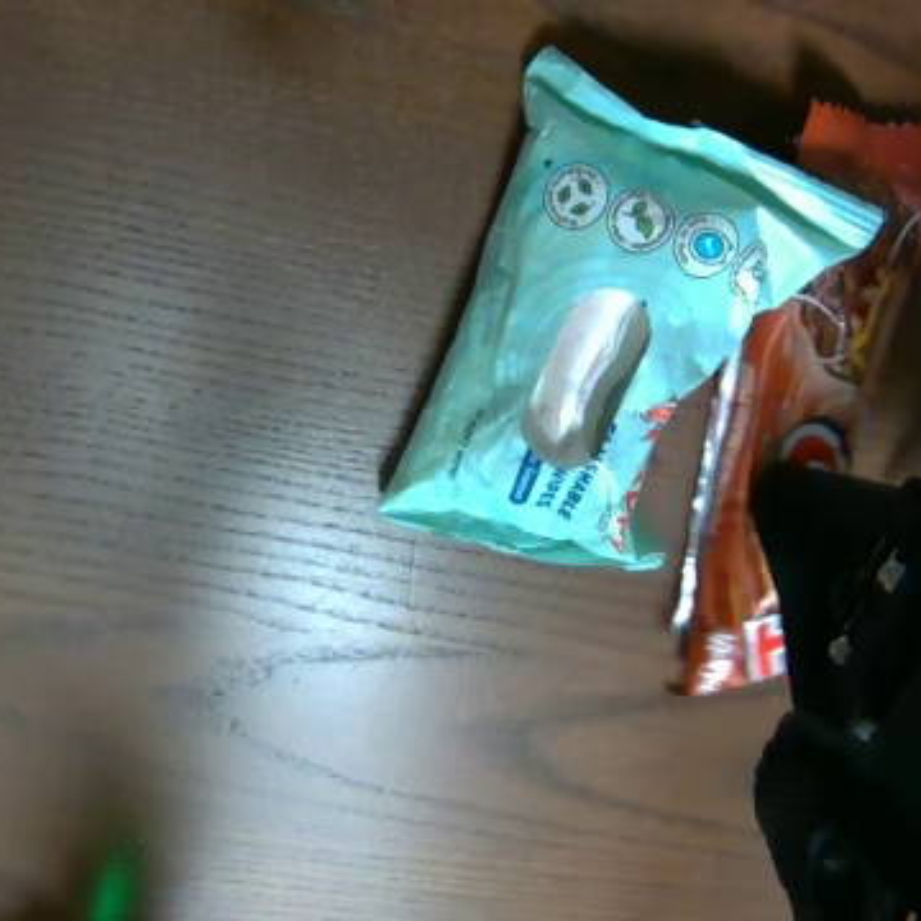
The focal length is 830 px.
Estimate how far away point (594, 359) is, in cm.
19.2
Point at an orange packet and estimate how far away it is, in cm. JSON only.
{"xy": [794, 387], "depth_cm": 21.5}
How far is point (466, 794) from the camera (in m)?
0.315
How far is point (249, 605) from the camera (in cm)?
26.9
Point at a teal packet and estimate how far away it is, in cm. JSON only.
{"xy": [663, 231], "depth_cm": 17.9}
